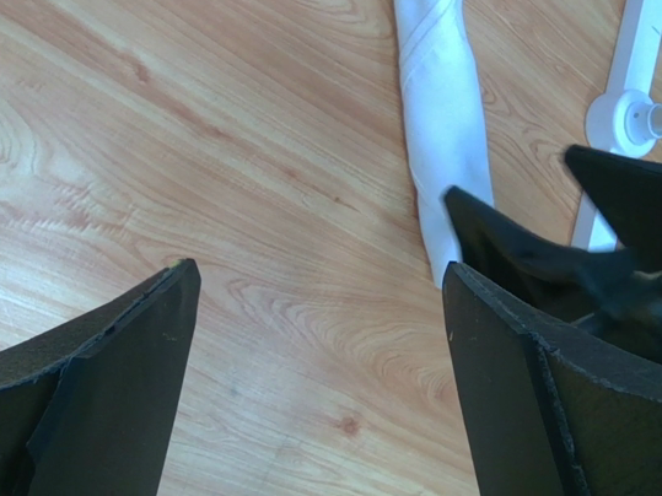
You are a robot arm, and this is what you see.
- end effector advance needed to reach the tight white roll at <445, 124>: 0.186 m
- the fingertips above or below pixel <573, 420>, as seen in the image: above
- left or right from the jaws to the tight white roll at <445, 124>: right
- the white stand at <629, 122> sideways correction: right: 0.246 m
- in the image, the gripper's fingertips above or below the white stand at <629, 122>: below
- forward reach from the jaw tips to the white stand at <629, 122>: 0.246 m
